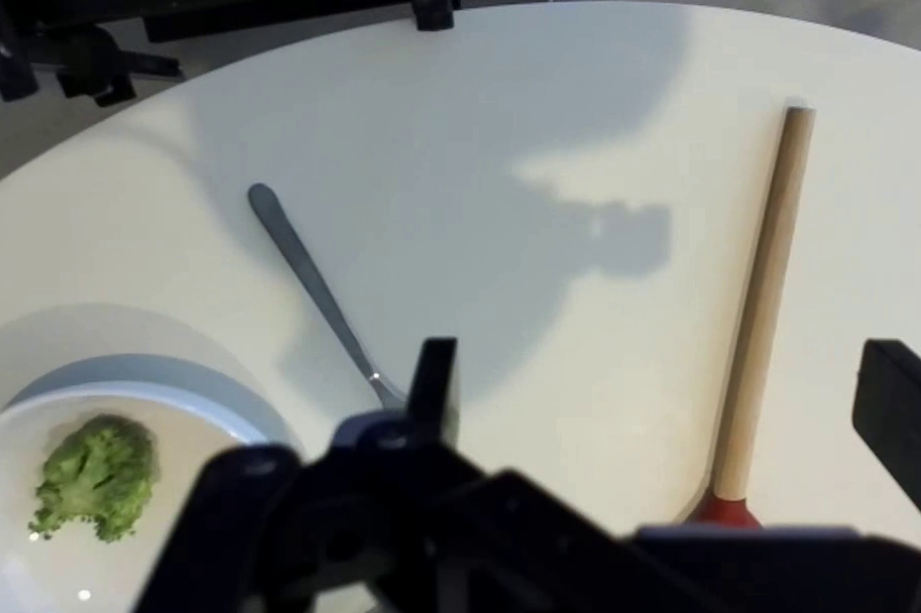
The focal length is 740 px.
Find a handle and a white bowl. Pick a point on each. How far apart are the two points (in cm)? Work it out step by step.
Handle: pixel (751, 357), depth ≈ 40.6 cm
White bowl: pixel (20, 586), depth ≈ 38.0 cm
Gap in the image plane ≈ 40.0 cm
Depth gap = 40.6 − 38.0 = 2.6 cm
Straight-line distance = √(gap in the image plane² + depth gap²) = √(40.0² + 2.6²) = 40.1 cm
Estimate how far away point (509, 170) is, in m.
0.38
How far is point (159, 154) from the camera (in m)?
0.37
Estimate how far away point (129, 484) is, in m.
0.37
